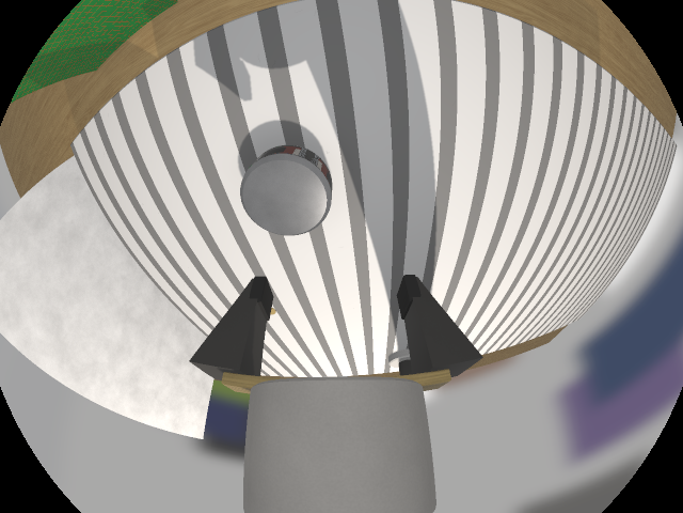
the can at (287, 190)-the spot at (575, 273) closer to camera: the can at (287, 190)
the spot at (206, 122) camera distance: 0.164 m
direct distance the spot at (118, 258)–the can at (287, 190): 0.535 m
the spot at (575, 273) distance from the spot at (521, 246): 0.289 m
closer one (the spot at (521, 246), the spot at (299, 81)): the spot at (299, 81)
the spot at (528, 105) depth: 0.141 m
